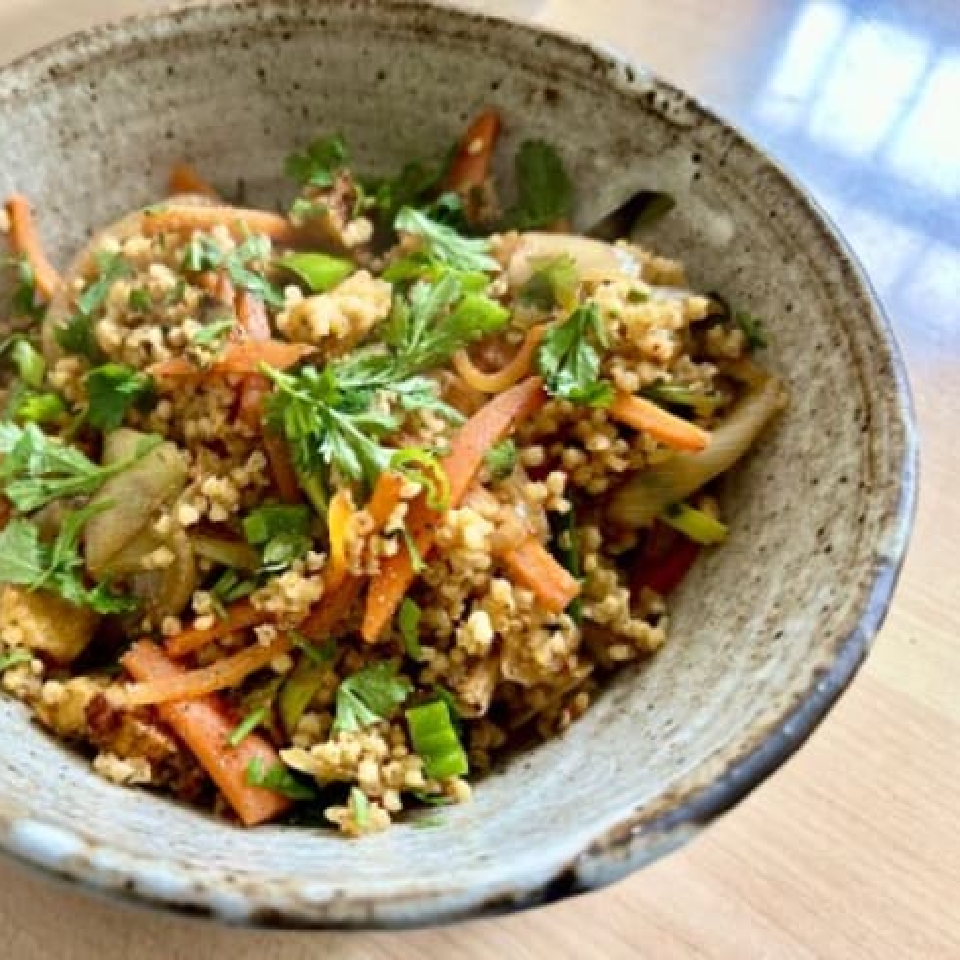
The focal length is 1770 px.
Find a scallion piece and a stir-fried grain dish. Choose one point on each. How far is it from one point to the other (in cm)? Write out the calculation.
Scallion piece: pixel (435, 740), depth ≈ 26.4 cm
Stir-fried grain dish: pixel (343, 479), depth ≈ 26.7 cm
Difference across the image ≈ 4.1 cm
Depth difference = 26.7 - 26.4 = 0.3 cm
Distance = sqrt(difference across the image^2 + depth difference^2) = sqrt(4.1^2 + 0.3^2) = 4.1 cm
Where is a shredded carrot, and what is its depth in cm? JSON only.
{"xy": [459, 486], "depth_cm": 26.8}
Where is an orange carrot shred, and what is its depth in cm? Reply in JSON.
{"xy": [213, 738], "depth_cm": 26.7}
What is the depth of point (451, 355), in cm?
28.4
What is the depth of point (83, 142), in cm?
32.2
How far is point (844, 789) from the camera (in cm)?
28.5
